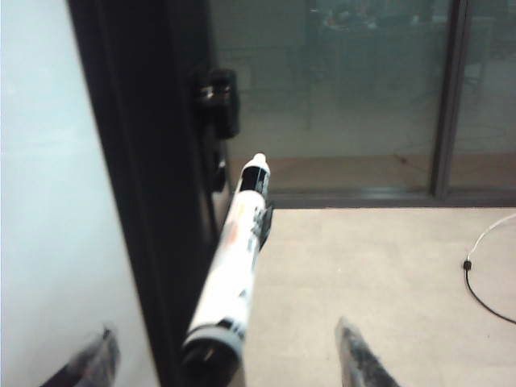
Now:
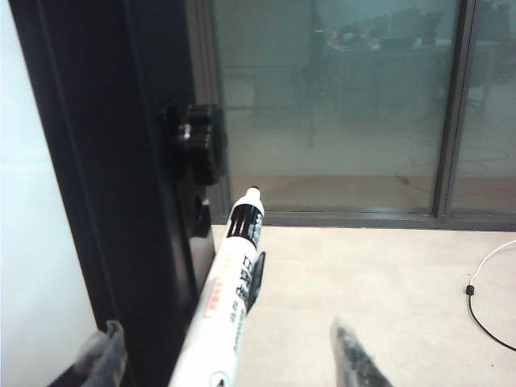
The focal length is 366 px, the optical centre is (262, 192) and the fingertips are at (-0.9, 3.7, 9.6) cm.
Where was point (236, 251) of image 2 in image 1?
[248, 201]
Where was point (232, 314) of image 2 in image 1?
[248, 247]
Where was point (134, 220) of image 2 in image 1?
[168, 167]
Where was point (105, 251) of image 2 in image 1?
[143, 193]
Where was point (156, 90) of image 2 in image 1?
[185, 57]
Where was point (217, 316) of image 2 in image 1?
[236, 248]
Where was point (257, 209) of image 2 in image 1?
[264, 170]
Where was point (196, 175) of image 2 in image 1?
[216, 130]
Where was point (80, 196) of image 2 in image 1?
[122, 149]
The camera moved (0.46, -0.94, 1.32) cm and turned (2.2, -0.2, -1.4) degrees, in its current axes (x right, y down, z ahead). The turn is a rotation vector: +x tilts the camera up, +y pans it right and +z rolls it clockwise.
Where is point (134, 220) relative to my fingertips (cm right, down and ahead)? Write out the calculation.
Same point in image 1: (168, 167)
Lens distortion: small
With the camera's turn undone = (168, 167) rotated by (-2.2, 0.2, 1.4) degrees = (170, 179)
Parallax in y = 179 - 220 = -41 px
Pixels from centre = 179 - 192 = -13 px
Depth = (focal length · move down - pixels from centre · move ahead) / parallax = (366 · (-0.94) - (-13) · 1.32) / (-41) = (-344.04 - (-17.16)) / (-41) = -326.88 / (-41) = 8.0 cm
Right of the camera = (x - centre x) · depth / focal length = (134 - 262) · 8.0 / 366 = -2.8 cm
Down from the camera = (y - centre y) · depth / focal length = (220 - 192) · 8.0 / 366 = 0.6 cm
Offset = (right, down, depth) - fingertips = (-2.8, 0.6, 8.0) - (-0.9, 3.7, 9.6) = (-1.9, -3.1, -1.6) cm
Between the fingers? no
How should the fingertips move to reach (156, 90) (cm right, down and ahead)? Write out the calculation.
Same point in image 1: (185, 57)
Lens distortion: small
With the camera's turn undone = (185, 57) rotated by (-2.2, 0.2, 1.4) degrees = (190, 71)
Parallax in x = 190 - 156 = 34 px
Pixels from centre = 190 - 262 = -72 px
Depth = (focal length · move right - pixels from centre · move ahead) / parallax = (366 · 0.46 - (-72) · 1.32) / 34 = (168.36 - (-95.04)) / 34 = 263.4 / 34 = 7.7 cm
Right of the camera = (x - centre x) · depth / focal length = (156 - 262) · 7.7 / 366 = -2.2 cm
Down from the camera = (y - centre y) · depth / focal length = (90 - 192) · 7.7 / 366 = -2.1 cm
Offset = (right, down, depth) - fingertips = (-2.2, -2.1, 7.7) - (-0.9, 3.7, 9.6) = (-1.3, -5.8, -1.9) cm
Between the fingers? no
